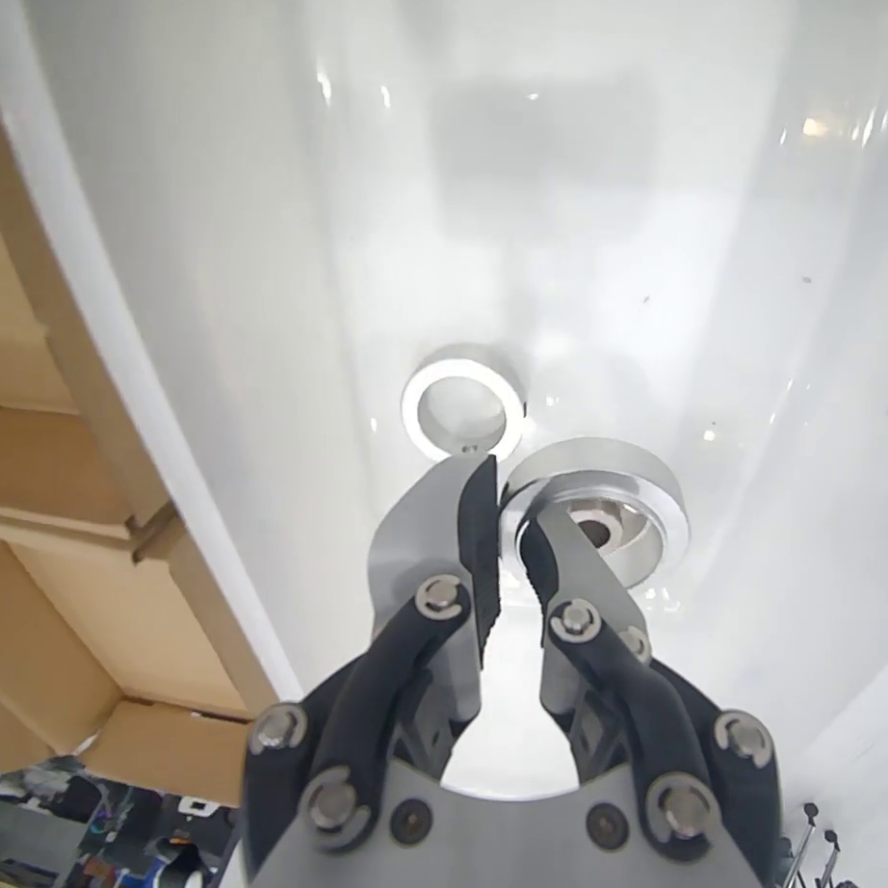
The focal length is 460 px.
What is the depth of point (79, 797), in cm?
296.4
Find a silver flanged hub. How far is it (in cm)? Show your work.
Location: (614, 489)
Edge pixels: (503, 501), (687, 519)
Apparent size = sqrt((687 - 503)^2 + (519 - 501)^2) = 185 px
Real size ≈ 5.0 cm
Distance = focal length * real size / apparent size = 460 * 5.0 / 185 = 12.4 cm
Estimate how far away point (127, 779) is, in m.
0.37
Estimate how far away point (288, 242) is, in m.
0.16
